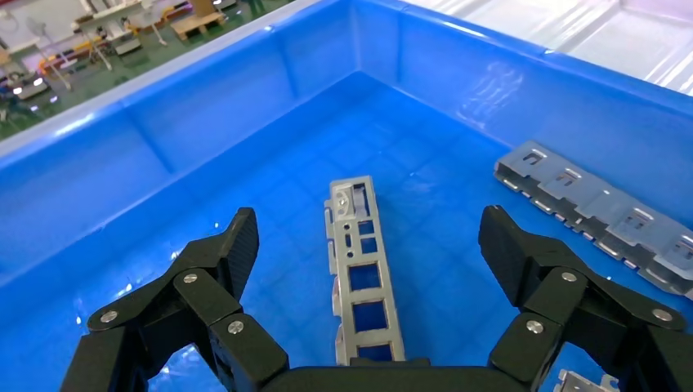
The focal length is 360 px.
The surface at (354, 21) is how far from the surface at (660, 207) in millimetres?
260
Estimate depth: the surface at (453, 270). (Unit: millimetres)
204
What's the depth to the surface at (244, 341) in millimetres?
84
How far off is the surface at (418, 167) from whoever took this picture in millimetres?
257
